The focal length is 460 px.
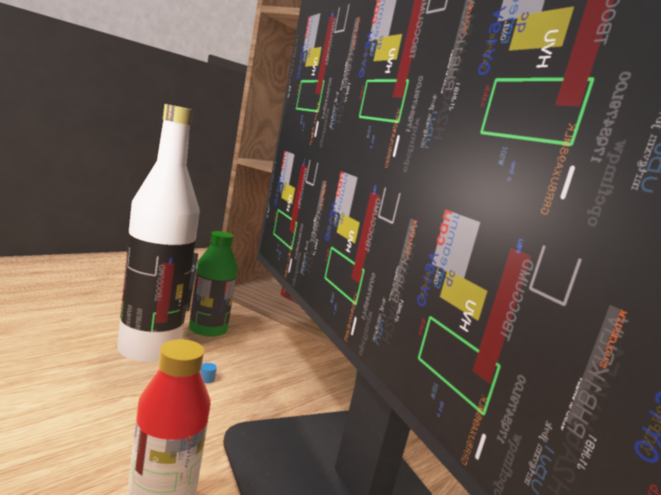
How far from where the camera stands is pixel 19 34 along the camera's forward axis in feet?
2.282

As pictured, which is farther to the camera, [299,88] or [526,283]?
[299,88]

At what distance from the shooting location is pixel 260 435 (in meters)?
0.456

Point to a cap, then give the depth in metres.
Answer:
[208, 372], 0.537 metres

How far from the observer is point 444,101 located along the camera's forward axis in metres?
0.318

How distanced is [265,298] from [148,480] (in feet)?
1.597

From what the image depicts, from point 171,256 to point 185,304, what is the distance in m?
0.076

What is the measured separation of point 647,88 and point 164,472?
365 millimetres

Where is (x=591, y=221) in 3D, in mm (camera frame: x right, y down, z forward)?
(124, -12, 219)

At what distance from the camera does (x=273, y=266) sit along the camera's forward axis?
58.3cm

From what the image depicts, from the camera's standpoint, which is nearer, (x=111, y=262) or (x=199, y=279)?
(x=199, y=279)

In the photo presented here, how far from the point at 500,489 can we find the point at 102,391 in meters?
0.408

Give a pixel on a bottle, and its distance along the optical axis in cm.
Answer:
(214, 287), 63.3 cm

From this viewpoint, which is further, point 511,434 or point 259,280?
point 259,280

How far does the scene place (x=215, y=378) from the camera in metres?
0.550

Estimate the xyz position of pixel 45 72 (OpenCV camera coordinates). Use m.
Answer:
(-0.452, -0.279, 0.734)

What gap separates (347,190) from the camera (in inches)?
16.87

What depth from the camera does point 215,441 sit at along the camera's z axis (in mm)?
449

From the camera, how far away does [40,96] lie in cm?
73.9
